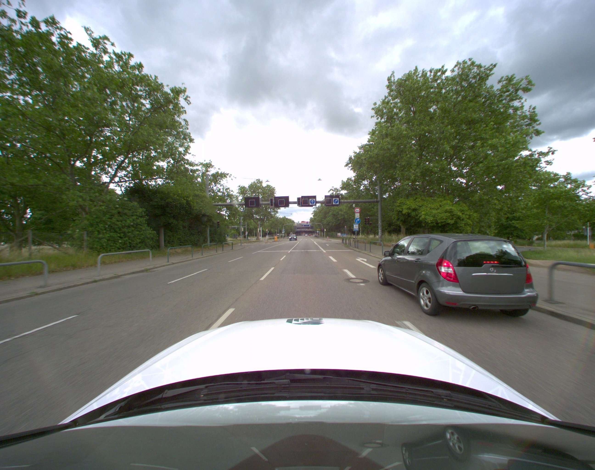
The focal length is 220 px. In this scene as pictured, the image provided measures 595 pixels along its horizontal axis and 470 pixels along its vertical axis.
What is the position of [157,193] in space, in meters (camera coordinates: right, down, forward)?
(-11.35, -3.11, 17.55)

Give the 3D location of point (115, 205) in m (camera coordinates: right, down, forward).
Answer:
(-12.42, -1.85, 14.87)

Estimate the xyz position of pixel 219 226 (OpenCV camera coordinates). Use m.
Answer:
(-10.98, -0.95, 29.85)

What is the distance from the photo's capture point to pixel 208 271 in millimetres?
9741

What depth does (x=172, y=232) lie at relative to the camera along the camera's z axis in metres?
21.2

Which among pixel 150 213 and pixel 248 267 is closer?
pixel 248 267

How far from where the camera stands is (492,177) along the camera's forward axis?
18.8 metres

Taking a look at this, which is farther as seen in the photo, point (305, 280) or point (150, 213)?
point (150, 213)

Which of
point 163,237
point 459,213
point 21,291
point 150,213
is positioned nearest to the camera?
point 21,291

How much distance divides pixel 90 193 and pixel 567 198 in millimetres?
51270

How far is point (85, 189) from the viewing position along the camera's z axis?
13296 millimetres

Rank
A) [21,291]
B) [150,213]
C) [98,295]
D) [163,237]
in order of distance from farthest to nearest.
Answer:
[163,237] > [150,213] > [21,291] > [98,295]

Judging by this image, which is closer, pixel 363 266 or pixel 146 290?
pixel 146 290

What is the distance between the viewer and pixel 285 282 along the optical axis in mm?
7137

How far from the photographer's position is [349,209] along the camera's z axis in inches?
1431

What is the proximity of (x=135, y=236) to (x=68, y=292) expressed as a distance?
407 inches

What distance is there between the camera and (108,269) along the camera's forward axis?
10.8 meters

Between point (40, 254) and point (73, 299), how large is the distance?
331 inches

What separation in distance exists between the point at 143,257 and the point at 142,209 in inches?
142

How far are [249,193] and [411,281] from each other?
53014mm

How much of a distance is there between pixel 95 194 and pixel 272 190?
44855mm

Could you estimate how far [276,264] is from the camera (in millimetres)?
11159

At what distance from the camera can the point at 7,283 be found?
763cm
